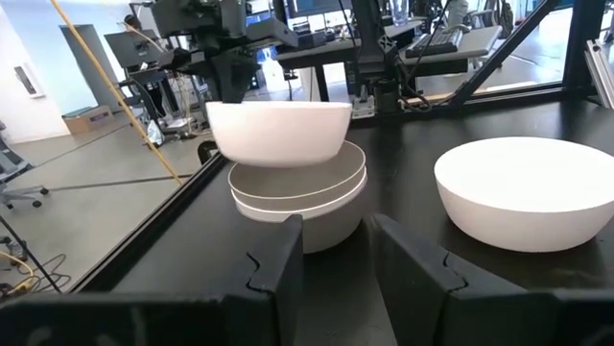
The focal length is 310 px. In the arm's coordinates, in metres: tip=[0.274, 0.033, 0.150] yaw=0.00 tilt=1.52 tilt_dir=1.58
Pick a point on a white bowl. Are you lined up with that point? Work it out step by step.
White bowl: at (525, 186)
Going straight down, the gripper lands: below the picture
Error right in the picture ≈ 0.217 m
Error up in the picture ≈ 0.231 m
Picture right, in the arm's axes = (cos(yaw), sin(yaw)) = (cos(0.00), sin(0.00)) = (1.000, 0.000)
Picture up, in the arm's axes = (-sin(yaw), cos(yaw)) = (0.000, 1.000)
Move = error right · picture right + error up · picture up = 0.217 · (1.000, 0.000) + 0.231 · (0.000, 1.000) = (0.217, 0.231) m
Goal = tip + move = (0.274, 0.033) + (0.217, 0.231) = (0.491, 0.264) m
Distance to move = √(0.217² + 0.231²) = 0.317 m
Lined up (within 0.02 m)? 0.317 ≥ 0.02, so no
